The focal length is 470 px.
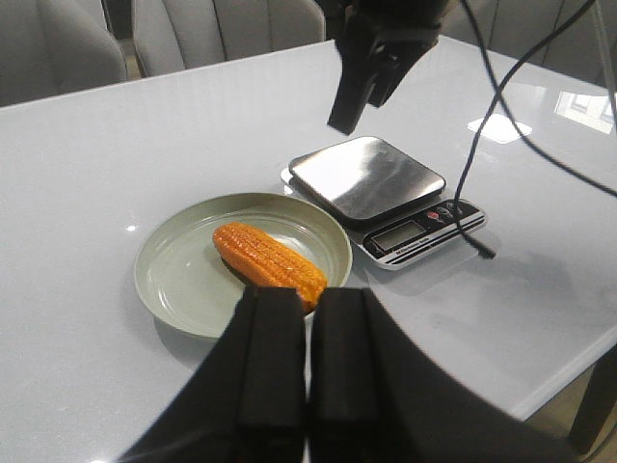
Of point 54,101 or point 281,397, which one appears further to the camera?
point 54,101

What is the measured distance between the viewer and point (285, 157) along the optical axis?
0.640 metres

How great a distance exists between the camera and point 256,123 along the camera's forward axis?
723 mm

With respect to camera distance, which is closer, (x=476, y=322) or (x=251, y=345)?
(x=251, y=345)

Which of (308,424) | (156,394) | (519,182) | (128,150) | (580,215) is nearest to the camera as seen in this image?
(308,424)

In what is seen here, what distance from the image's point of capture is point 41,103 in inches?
30.72

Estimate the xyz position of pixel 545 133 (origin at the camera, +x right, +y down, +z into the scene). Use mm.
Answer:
(346, -112, 699)

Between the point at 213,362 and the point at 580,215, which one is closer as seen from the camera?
the point at 213,362

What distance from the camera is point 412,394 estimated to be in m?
0.072

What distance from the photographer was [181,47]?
3.754 feet

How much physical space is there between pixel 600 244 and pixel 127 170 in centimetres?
55.8

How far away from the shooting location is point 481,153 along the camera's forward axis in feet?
2.139

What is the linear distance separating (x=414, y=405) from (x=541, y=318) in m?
0.400

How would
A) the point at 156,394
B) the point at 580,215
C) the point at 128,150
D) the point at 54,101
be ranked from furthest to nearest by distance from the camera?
the point at 54,101 → the point at 128,150 → the point at 580,215 → the point at 156,394

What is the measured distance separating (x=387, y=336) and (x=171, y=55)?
1.140 meters

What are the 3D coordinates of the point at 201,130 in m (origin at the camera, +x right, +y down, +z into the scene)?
(-0.161, -0.118, 0.705)

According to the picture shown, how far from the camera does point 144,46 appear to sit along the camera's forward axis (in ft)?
3.379

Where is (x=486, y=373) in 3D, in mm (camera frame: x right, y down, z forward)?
(138, 128, 372)

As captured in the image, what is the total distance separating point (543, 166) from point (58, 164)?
2.088ft

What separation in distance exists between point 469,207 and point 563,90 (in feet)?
1.542

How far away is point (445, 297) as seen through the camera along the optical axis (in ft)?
1.429

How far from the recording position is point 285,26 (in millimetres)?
1213

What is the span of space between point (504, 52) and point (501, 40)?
0.031 m
